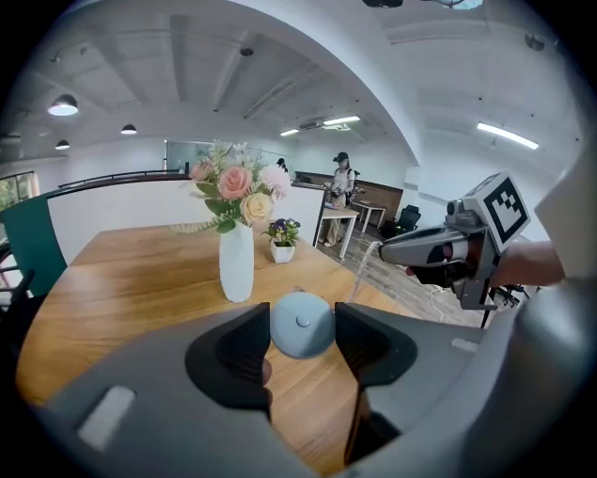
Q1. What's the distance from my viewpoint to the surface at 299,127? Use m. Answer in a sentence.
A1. From where the picture was taken, the surface at 299,127 is about 4.28 m away.

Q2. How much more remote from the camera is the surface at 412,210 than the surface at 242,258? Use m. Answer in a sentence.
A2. The surface at 412,210 sits deeper in the scene than the surface at 242,258, by 2.85 m.

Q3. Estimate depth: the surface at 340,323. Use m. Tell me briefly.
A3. The depth at the surface at 340,323 is 0.09 m.

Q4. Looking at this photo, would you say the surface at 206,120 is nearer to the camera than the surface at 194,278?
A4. nope

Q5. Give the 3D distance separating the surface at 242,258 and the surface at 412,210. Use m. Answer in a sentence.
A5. The distance of the surface at 242,258 from the surface at 412,210 is about 4.28 m.

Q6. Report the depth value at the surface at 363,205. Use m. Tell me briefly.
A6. The depth at the surface at 363,205 is 3.42 m.

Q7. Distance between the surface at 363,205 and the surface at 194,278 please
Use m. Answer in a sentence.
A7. The surface at 194,278 lies at a distance from the surface at 363,205 of about 3.79 m.

